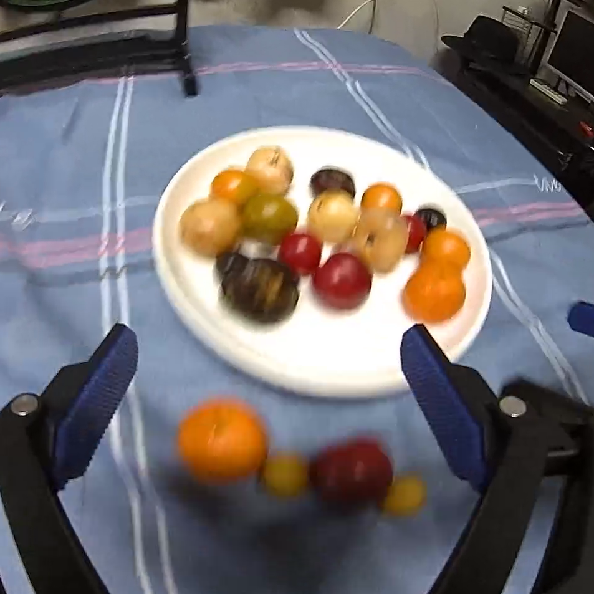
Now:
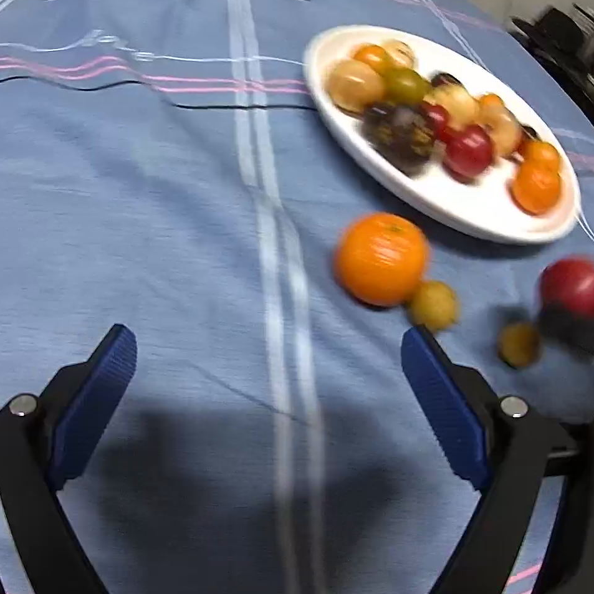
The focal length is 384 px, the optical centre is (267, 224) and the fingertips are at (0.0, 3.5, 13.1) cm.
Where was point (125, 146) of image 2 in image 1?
out of view
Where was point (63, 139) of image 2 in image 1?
out of view
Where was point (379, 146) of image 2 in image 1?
[231, 305]
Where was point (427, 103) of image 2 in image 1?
[291, 230]
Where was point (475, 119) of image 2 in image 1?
[353, 231]
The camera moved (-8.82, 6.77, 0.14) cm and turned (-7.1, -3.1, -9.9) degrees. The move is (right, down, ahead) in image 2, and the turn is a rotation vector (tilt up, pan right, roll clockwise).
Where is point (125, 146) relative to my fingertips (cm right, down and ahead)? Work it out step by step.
In image 1: out of view, so can't triangulate
Depth by eye ≈ 20.7 cm
Right of the camera ≈ -8.1 cm
Down from the camera ≈ -4.4 cm
Offset = (right, down, depth) − fingertips = (-8.1, -4.4, 20.7) − (0.0, 3.5, 13.1) = (-8.1, -7.9, 7.6) cm
If I closed now, would that point be between the fingertips? no
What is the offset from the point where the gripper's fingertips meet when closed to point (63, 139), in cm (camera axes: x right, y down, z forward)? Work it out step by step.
In image 1: out of view, so can't triangulate
Depth by eye ≈ 21.0 cm
Right of the camera ≈ -12.7 cm
Down from the camera ≈ -5.2 cm
Offset = (right, down, depth) − fingertips = (-12.7, -5.2, 21.0) − (0.0, 3.5, 13.1) = (-12.7, -8.7, 7.9) cm
If I closed now, would that point be between the fingertips? no
